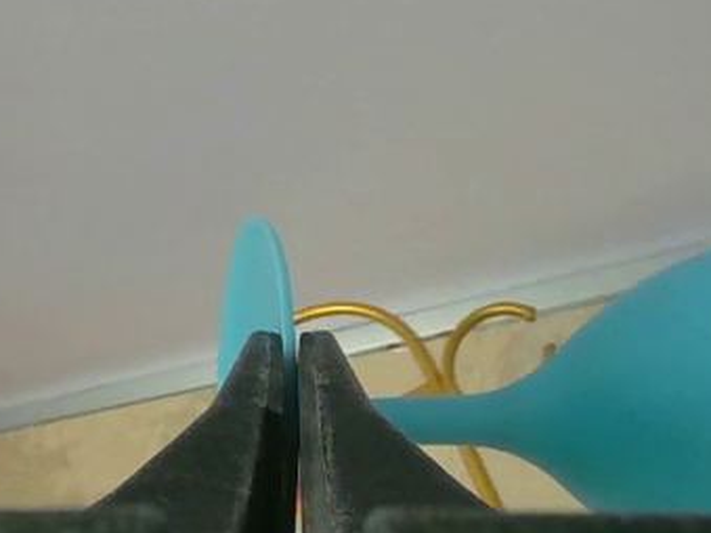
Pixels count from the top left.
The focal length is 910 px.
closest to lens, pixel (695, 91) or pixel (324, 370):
Pixel (324, 370).
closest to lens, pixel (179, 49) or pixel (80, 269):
Pixel (179, 49).
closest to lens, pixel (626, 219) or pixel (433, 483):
Pixel (433, 483).
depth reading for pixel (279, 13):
44.7 cm.
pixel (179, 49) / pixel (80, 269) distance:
24.1 cm.
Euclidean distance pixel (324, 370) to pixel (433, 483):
3.8 cm.
